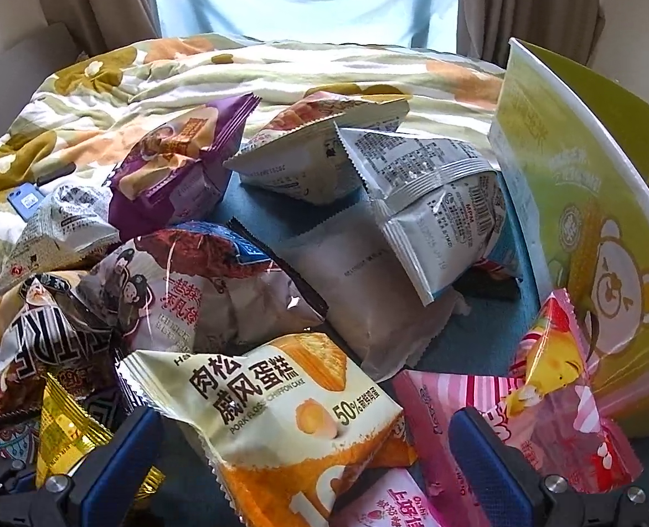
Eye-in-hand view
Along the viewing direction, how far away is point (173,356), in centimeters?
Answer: 10.5
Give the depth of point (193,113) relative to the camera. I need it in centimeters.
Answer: 22.2
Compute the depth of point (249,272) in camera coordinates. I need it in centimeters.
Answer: 15.6
